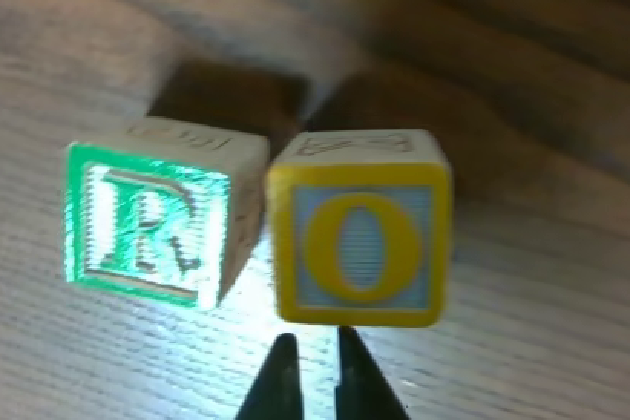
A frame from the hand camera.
<question>How far to the side of the end effector does the block @ (357, 183) lie (centimeters)? Reply in plain English.</question>
<answer>From here, 0.9 centimeters to the right.</answer>
<question>As seen by the hand camera, should the hand move up or down to line up on the block @ (357, 183)? Reply in plain English.</question>
<answer>Up.</answer>
